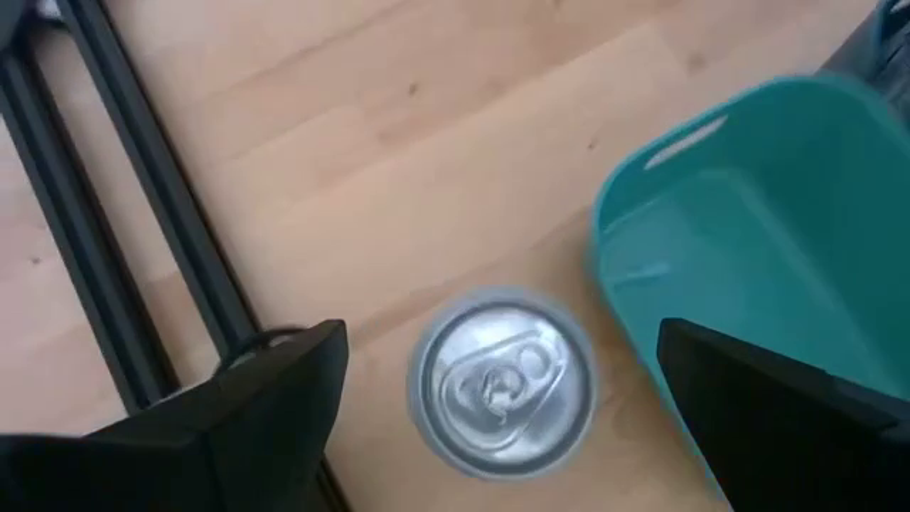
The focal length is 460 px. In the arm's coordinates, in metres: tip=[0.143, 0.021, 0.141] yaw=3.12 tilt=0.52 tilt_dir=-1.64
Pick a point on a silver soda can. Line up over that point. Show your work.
Silver soda can: at (501, 384)
Going straight down, the gripper lands at: (489, 340)
Offset right in the picture ≈ 0.003 m
Offset up in the picture ≈ -0.013 m
Picture right, in the arm's axes = (cos(yaw), sin(yaw)) = (cos(3.12), sin(3.12)) = (-1.000, 0.022)
Picture up, in the arm's axes = (-sin(yaw), cos(yaw)) = (-0.022, -1.000)
Move = offset right × picture right + offset up × picture up = 0.003 × (-1.000, 0.022) + (-0.013) × (-0.022, -1.000) = (-0.003, 0.013) m
Goal = tip + move = (0.143, 0.021) + (-0.003, 0.013) = (0.140, 0.034) m
Distance to move = √((-0.003)² + 0.013²) = 0.013 m
Lined up already (within 0.02 m)? 0.013 < 0.02, so yes
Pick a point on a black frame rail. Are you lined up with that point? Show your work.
Black frame rail: at (191, 245)
Going straight down, the gripper lands at: (489, 340)
Offset right in the picture ≈ -0.159 m
Offset up in the picture ≈ 0.054 m
Picture right, in the arm's axes = (cos(yaw), sin(yaw)) = (cos(3.12), sin(3.12)) = (-1.000, 0.022)
Picture up, in the arm's axes = (-sin(yaw), cos(yaw)) = (-0.022, -1.000)
Move = offset right × picture right + offset up × picture up = -0.159 × (-1.000, 0.022) + 0.054 × (-0.022, -1.000) = (0.158, -0.057) m
Goal = tip + move = (0.143, 0.021) + (0.158, -0.057) = (0.301, -0.036) m
Distance to move = √(0.158² + (-0.057)²) = 0.168 m
Lined up (within 0.02 m)? 0.168 ≥ 0.02, so no
